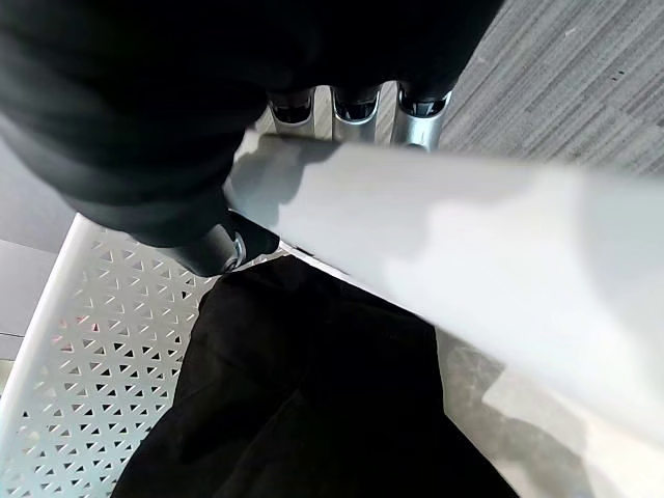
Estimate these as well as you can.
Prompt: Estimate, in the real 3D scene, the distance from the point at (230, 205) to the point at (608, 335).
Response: About 96 millimeters

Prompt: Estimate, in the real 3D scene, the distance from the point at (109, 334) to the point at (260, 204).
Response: About 161 millimeters

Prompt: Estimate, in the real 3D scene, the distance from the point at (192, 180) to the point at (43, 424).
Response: About 220 millimeters

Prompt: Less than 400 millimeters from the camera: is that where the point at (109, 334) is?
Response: Yes

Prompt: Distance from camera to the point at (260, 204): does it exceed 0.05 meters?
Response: Yes

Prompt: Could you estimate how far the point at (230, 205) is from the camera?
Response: About 107 millimeters

